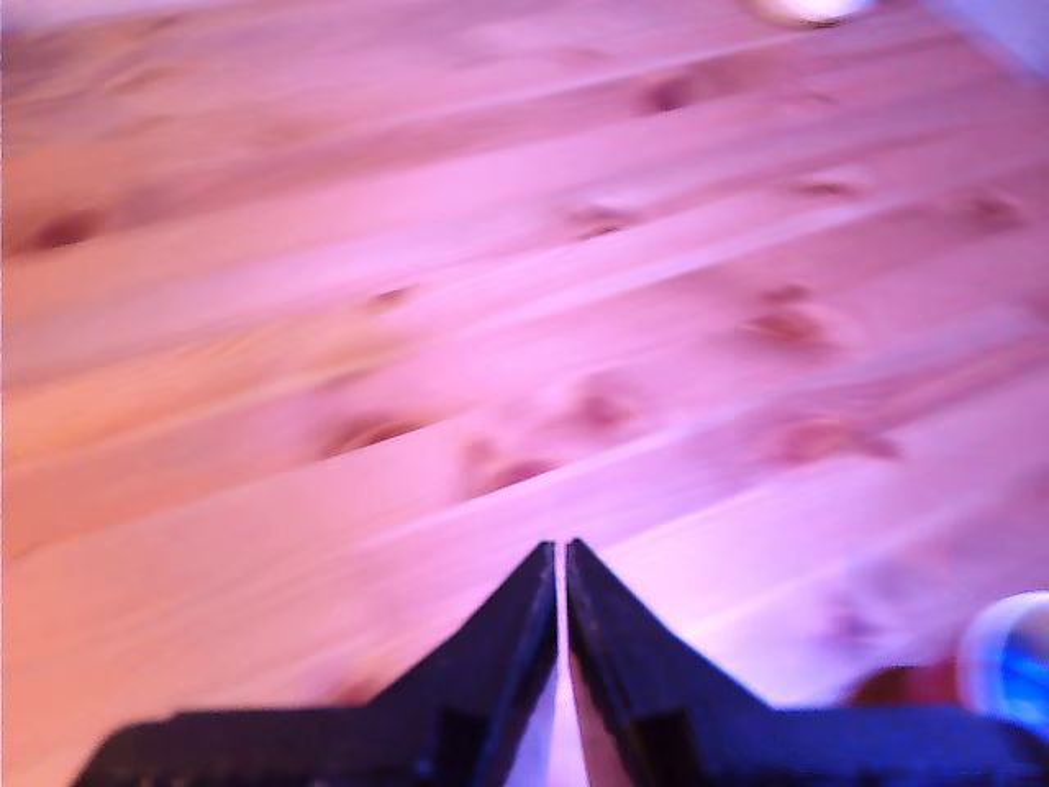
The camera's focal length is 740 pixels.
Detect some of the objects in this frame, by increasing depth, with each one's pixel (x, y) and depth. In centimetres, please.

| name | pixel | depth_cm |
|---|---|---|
| white round object | [982, 651] | 26.0 |
| red object | [936, 684] | 27.9 |

